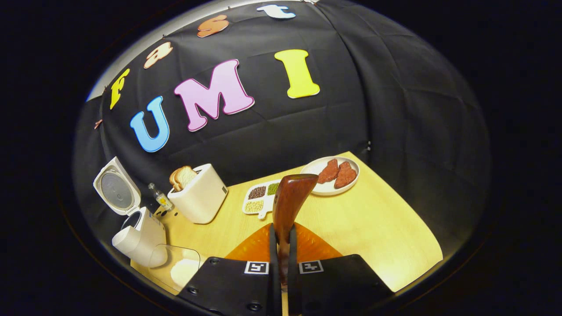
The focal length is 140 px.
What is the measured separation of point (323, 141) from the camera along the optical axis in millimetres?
689

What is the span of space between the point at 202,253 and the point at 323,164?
1.770 ft

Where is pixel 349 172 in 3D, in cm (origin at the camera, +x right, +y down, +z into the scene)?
(20.8, 3.9, 40.0)

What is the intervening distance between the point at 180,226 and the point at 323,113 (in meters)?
0.876

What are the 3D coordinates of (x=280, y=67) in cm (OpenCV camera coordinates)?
(-0.6, -48.4, 50.9)

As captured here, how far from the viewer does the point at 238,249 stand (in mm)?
83

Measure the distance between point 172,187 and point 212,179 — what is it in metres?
0.466

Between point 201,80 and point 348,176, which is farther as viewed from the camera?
point 201,80

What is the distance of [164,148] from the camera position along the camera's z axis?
1.922ft

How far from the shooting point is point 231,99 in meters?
0.549

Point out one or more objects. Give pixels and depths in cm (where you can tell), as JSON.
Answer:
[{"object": "white toaster", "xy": [199, 199], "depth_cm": 39.4}, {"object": "small bottle", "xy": [160, 198]}, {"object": "wooden spoon", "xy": [292, 197], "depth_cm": 10.4}, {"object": "cooker", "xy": [136, 237]}]

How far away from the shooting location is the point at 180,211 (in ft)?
1.274

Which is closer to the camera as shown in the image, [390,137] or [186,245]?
[186,245]

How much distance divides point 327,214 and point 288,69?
0.663 m

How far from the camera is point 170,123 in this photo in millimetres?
537

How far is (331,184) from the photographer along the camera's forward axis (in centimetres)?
40.4

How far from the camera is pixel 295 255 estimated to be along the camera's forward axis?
0.076 metres

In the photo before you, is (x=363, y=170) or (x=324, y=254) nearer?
(x=324, y=254)
